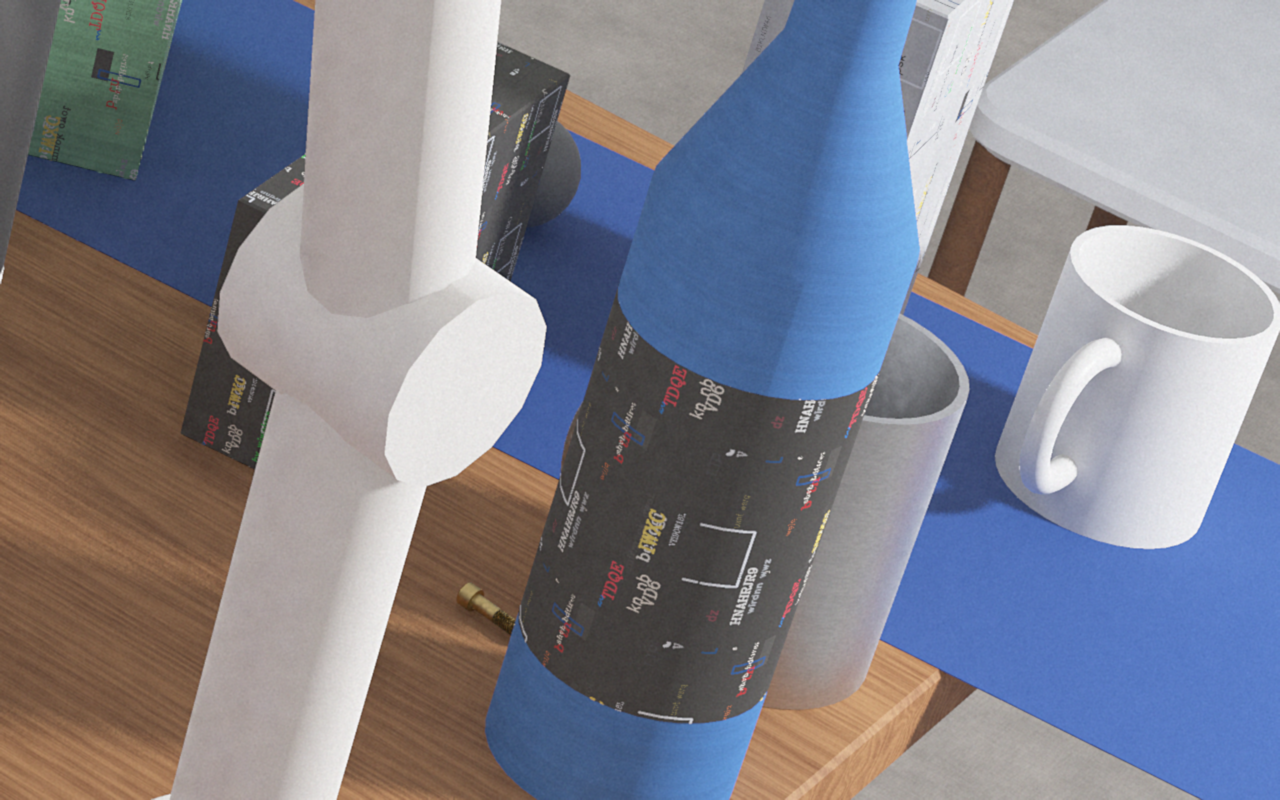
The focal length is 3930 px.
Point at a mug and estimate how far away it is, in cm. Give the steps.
Position in the image: (1136, 386)
Opposite edges: (1083, 534), (1192, 241)
Size in pixels = sqrt((1192 - 1083)^2 + (534 - 241)^2) = 313 px
Real size: about 11.2 cm
Distance = focal length * real size / size in pixels = 3930 * 11.2 / 313 = 140.6 cm
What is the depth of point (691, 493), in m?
1.071
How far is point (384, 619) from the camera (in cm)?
96.5
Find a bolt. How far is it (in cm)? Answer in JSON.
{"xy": [484, 607], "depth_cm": 119.8}
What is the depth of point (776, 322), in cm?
104.3
